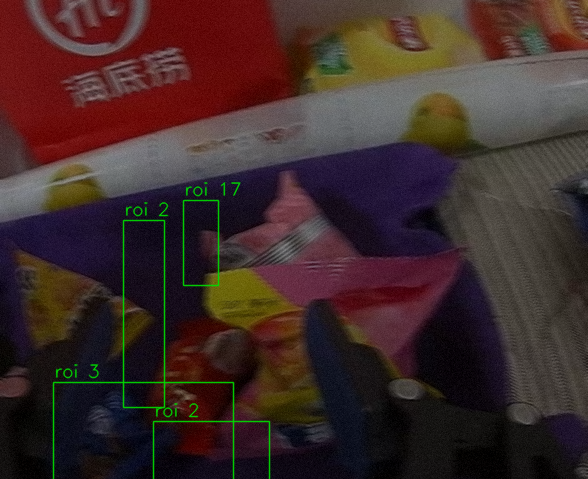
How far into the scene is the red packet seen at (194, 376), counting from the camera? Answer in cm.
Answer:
17.2
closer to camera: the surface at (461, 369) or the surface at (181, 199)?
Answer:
surface at (461, 369)
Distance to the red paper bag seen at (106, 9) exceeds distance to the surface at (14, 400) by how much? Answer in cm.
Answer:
15.4
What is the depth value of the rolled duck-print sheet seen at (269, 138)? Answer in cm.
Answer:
24.9
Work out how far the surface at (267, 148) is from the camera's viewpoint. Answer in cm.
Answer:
25.1
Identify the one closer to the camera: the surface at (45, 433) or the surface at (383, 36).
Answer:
surface at (45, 433)
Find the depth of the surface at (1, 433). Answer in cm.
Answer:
5.5
